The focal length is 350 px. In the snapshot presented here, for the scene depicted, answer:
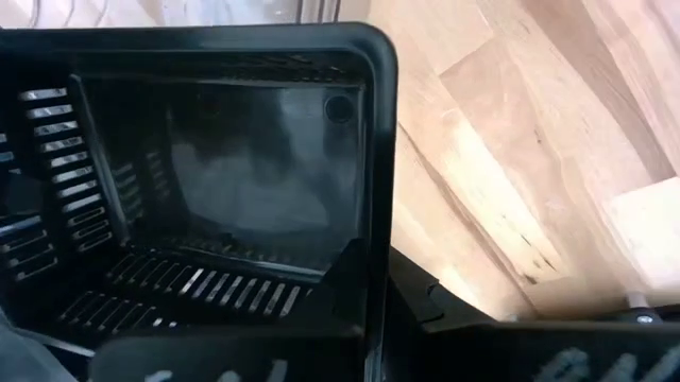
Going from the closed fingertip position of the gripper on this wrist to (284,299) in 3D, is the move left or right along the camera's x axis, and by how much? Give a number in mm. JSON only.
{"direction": "left", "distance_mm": 33}

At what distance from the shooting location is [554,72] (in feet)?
0.769

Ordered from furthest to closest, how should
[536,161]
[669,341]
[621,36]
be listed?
[536,161], [621,36], [669,341]

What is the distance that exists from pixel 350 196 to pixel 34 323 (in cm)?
13.7

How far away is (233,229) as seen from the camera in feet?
0.538

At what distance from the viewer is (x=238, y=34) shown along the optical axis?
0.073 meters

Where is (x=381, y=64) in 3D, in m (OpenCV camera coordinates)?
(0.008, -0.024, 0.064)

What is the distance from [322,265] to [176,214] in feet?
0.255

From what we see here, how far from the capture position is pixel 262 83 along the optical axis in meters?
0.133

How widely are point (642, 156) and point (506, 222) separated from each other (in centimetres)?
10.5

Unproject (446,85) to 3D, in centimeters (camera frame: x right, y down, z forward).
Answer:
(8.5, -8.3, 26.5)

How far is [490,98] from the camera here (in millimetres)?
258

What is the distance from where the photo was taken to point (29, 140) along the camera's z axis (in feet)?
0.436

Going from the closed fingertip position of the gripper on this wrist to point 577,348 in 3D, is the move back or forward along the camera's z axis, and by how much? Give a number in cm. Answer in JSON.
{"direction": "back", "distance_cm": 7.4}

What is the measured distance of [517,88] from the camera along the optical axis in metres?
0.248

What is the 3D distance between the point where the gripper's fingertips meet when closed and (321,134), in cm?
5.1

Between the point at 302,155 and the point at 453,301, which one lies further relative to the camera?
the point at 302,155

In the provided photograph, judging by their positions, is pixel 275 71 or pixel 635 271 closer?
pixel 275 71

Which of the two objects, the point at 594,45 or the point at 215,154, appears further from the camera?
the point at 594,45

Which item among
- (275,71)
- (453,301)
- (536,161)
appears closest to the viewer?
(453,301)

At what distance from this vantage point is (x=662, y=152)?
235 millimetres

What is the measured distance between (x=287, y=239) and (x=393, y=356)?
0.089 metres

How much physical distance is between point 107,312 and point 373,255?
122mm

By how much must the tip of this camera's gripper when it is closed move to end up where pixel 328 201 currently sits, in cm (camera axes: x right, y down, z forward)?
(-1.4, -1.5, 3.3)

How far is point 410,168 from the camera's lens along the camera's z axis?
1.026 feet

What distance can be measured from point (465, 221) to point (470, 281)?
75 millimetres

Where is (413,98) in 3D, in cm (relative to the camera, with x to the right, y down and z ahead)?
(6.3, -7.7, 27.9)
